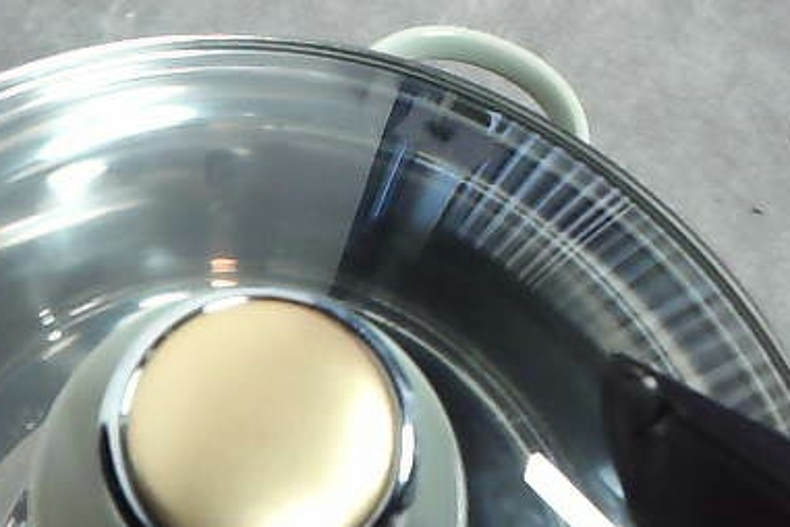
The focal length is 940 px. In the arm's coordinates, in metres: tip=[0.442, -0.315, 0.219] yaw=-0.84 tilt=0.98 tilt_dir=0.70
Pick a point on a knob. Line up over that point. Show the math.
Knob: at (262, 432)
Spot straight below the gripper: (284, 406)
Error right in the image ≈ -0.003 m
Error up in the image ≈ -0.004 m
Image right, in the arm's axes = (cos(yaw), sin(yaw)) = (cos(-0.84), sin(-0.84)) = (0.667, -0.745)
Image up, in the arm's axes = (-sin(yaw), cos(yaw)) = (0.745, 0.667)
Move = error right * image right + error up * image up = -0.003 * (0.667, -0.745) + (-0.004) * (0.745, 0.667) = (-0.005, 0.000) m
New position = tip + move = (0.442, -0.315) + (-0.005, 0.000) = (0.437, -0.315) m
Distance to move = sqrt((-0.005)^2 + 0.000^2) = 0.005 m
Lined up already (within 0.02 m)? 0.005 < 0.02, so yes
